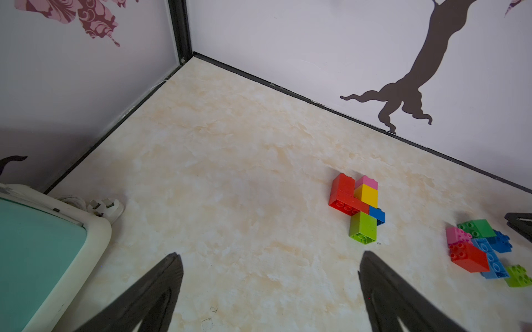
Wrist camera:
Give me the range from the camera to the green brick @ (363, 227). 31.9 cm.
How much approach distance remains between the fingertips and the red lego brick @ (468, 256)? 16.0 cm.
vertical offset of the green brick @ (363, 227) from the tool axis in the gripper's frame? Down 15.4 cm.
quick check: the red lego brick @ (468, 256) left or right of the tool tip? Right.
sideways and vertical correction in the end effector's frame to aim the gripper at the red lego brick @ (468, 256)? Right 35.8 cm, then down 20.8 cm.
